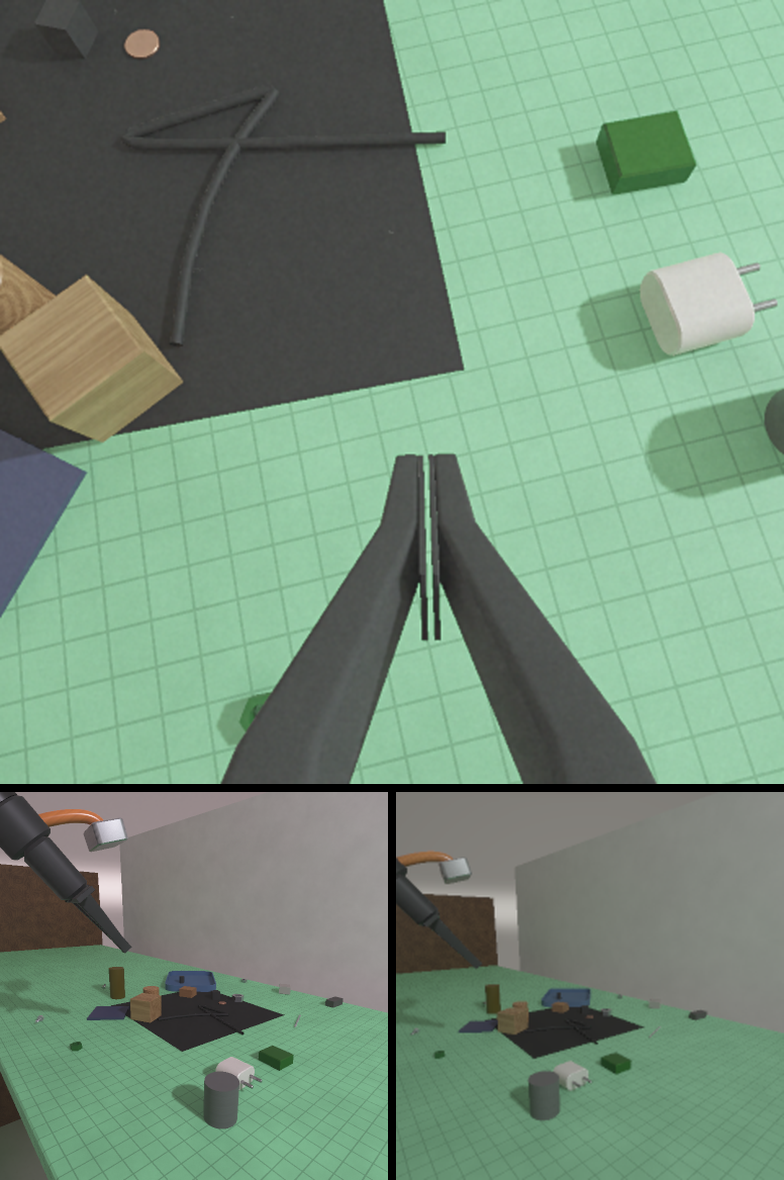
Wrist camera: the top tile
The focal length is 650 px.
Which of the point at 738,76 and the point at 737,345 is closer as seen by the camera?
the point at 737,345

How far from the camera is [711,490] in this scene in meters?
0.282

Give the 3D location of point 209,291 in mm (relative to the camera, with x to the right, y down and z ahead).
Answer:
(-90, -50, 324)

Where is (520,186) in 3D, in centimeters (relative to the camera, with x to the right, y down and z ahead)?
(6.6, -10.5, 33.0)

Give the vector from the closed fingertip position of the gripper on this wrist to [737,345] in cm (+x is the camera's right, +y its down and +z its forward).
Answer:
(15.6, -4.0, 17.4)

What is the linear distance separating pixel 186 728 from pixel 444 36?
36.6 cm

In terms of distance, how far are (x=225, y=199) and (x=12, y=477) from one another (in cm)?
16.7

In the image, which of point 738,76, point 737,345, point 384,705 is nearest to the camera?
point 384,705

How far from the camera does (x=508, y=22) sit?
359 mm

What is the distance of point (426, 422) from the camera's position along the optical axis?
299 millimetres

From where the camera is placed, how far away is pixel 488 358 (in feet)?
1.003

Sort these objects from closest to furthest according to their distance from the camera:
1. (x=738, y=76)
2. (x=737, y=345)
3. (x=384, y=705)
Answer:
(x=384, y=705) < (x=737, y=345) < (x=738, y=76)

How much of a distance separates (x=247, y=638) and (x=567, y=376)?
18.4cm

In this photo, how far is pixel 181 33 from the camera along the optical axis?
14.57 inches

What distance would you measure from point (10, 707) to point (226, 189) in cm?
25.7

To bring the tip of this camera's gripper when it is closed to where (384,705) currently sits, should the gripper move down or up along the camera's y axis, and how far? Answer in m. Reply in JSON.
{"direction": "down", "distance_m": 0.111}

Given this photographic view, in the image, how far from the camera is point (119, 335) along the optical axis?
270 mm

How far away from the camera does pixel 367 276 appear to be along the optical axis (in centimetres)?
32.1

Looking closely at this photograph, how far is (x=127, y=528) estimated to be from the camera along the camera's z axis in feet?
0.965

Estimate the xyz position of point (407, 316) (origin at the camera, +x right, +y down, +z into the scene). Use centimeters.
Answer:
(0.8, -3.7, 31.4)

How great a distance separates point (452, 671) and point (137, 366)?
0.183 meters

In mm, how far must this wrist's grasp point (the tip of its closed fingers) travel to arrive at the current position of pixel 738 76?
337

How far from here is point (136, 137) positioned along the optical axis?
0.345 metres

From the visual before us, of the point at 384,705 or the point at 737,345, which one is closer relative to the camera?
the point at 384,705

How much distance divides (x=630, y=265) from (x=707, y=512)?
12.2 cm
